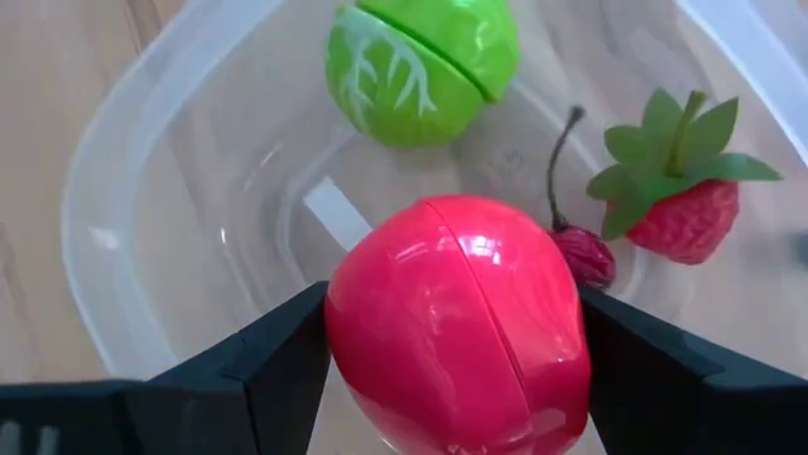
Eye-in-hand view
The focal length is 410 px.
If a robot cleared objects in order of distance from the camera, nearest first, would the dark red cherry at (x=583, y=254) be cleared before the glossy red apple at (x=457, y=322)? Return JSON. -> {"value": "no"}
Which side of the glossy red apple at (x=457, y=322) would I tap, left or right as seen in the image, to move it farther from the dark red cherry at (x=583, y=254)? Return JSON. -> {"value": "right"}
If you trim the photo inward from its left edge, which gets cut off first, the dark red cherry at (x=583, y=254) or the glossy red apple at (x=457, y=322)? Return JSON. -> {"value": "the glossy red apple"}
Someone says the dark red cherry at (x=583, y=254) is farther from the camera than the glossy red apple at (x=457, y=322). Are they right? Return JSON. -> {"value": "yes"}
